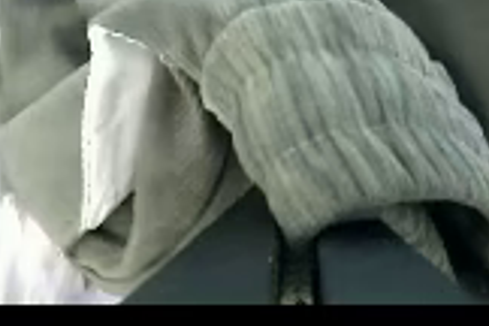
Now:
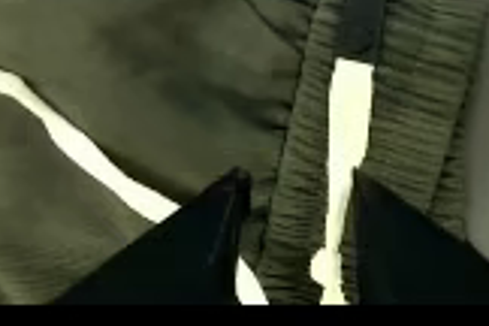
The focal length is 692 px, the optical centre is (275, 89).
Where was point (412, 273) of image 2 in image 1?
on the gripper
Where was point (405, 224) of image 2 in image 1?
on the gripper
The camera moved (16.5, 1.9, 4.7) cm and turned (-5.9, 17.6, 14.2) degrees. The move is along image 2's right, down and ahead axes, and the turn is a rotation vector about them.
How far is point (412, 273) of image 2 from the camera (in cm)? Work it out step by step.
Match in image 1: it moves with the camera, so can't triangulate
Estimated depth: about 11.5 cm
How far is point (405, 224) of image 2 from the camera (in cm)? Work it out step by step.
Match in image 1: it moves with the camera, so can't triangulate
Estimated depth: about 13.2 cm
